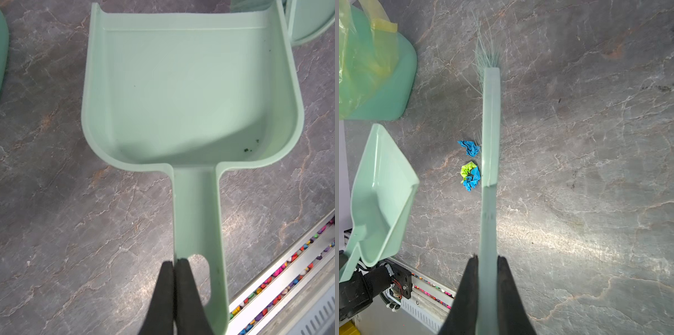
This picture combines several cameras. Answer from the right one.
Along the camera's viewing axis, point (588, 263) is 280mm out.
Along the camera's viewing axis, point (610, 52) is 241mm out.
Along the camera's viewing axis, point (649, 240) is 246mm out.
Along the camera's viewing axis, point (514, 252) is 332mm out.
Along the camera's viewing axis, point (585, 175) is 269mm out.
